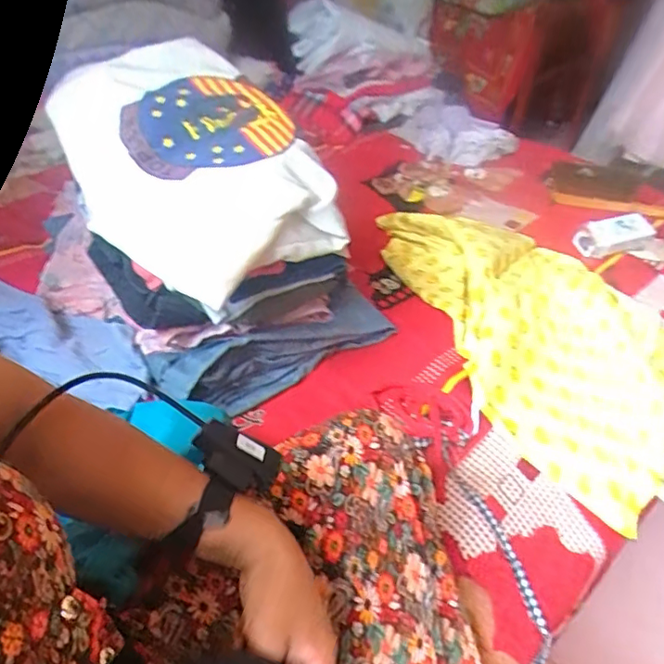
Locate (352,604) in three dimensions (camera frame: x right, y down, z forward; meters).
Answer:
(0.018, 0.233, 0.476)

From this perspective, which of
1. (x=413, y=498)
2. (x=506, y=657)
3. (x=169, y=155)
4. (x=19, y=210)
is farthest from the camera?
(x=19, y=210)

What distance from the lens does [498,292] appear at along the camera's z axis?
0.911 meters

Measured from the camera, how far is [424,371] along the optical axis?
809mm

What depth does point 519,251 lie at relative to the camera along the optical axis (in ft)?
3.451

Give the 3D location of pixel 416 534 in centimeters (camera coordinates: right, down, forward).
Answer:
(7.7, 18.4, 50.6)

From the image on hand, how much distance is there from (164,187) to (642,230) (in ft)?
3.078

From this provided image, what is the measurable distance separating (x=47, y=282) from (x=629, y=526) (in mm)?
934

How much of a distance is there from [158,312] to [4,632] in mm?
543

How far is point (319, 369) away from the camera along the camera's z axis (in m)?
0.803

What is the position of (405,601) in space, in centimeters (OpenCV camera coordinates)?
(6.4, 23.3, 48.2)

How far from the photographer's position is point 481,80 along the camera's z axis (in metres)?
2.416

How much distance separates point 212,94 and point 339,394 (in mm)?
462

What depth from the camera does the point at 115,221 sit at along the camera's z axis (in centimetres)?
70.4

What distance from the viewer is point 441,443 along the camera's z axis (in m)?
0.712

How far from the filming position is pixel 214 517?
1.313 feet

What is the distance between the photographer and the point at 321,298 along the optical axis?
841 millimetres

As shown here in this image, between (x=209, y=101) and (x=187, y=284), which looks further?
(x=209, y=101)

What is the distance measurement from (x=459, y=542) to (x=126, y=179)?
60.9 cm

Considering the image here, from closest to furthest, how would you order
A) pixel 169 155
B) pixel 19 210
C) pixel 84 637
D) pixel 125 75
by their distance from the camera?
pixel 84 637
pixel 169 155
pixel 125 75
pixel 19 210

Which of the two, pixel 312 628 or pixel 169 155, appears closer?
pixel 312 628

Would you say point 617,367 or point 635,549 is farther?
point 635,549

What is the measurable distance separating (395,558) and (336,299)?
0.447 metres
